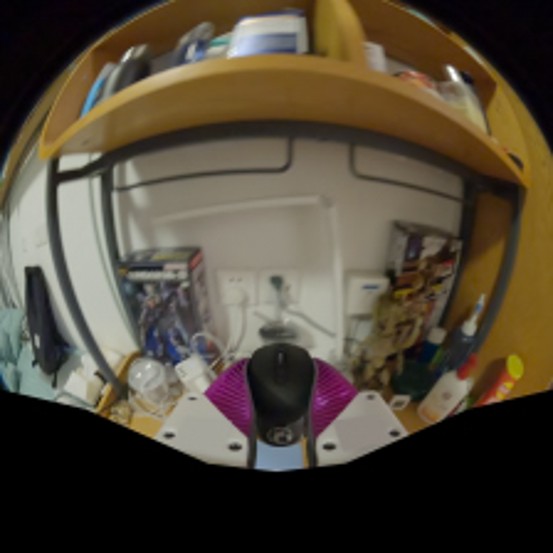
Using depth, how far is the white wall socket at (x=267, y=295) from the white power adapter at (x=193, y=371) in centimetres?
24.9 centimetres.

